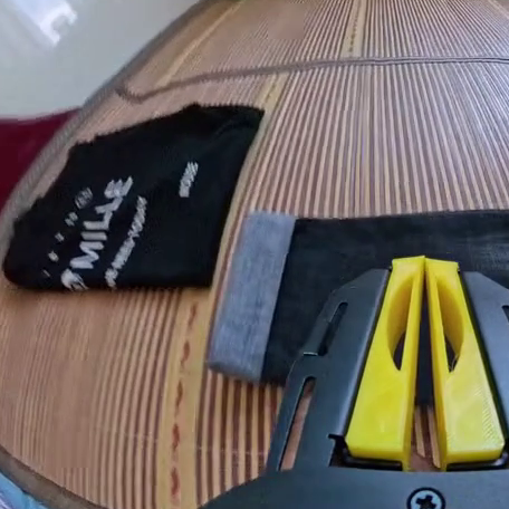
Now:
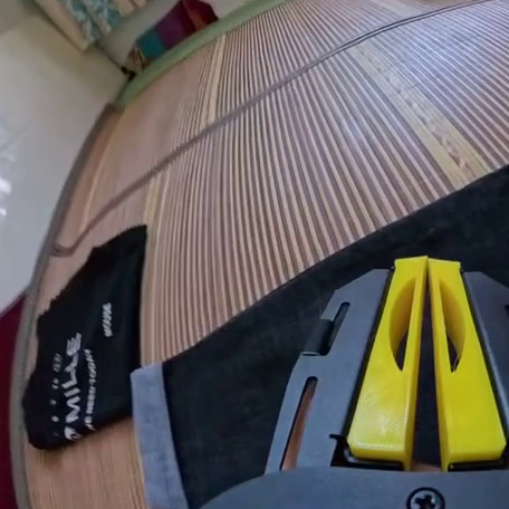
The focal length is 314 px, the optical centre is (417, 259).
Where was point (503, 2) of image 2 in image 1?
out of view
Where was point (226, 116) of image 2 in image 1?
[373, 59]
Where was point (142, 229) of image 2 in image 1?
[258, 112]
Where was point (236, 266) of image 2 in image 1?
[385, 192]
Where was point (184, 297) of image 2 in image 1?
[309, 195]
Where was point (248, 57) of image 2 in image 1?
[396, 19]
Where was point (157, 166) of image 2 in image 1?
[281, 65]
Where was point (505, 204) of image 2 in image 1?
out of view
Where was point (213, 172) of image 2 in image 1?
[360, 100]
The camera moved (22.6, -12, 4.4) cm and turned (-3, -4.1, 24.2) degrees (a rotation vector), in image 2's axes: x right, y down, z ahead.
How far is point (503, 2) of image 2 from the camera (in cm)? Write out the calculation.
Same point in image 1: out of view, so can't triangulate
Estimated depth ≈ 68.1 cm
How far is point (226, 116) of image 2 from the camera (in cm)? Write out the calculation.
Same point in image 1: (373, 59)
Lens distortion: too large to triangulate
Estimated depth ≈ 70.6 cm
